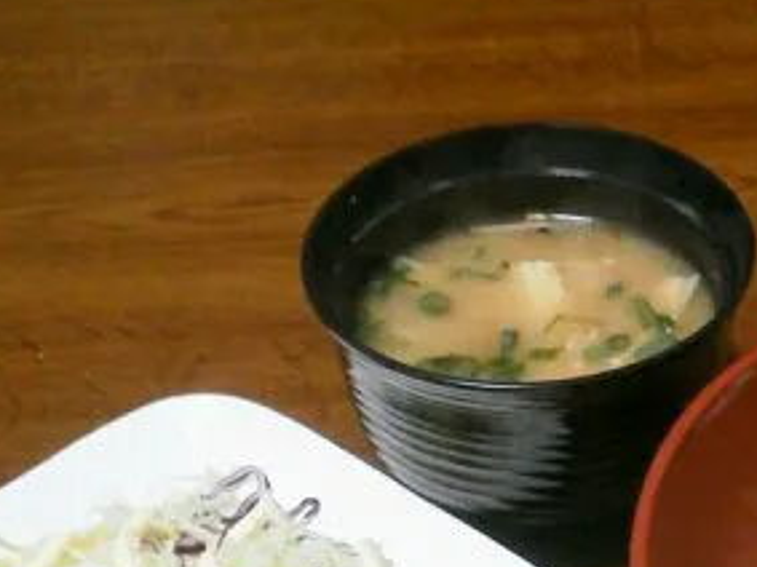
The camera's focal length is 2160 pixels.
Operator: Can you tell how far the black soup bowl at (525, 423) is from the camera?
Robot: 18.3 in
Operator: Tell me how far into the scene the miso soup sits, measured from the camera.
Robot: 21.1 in
Operator: Checking: how far is the black soup bowl at (525, 423) from the miso soup at (533, 300)?
Robot: 3.0 in
Operator: How do pixel (300, 464) and pixel (250, 30) compare, which is closer to the camera?
Robot: pixel (300, 464)
Operator: what depth is pixel (111, 458) at
Robot: 20.0 in
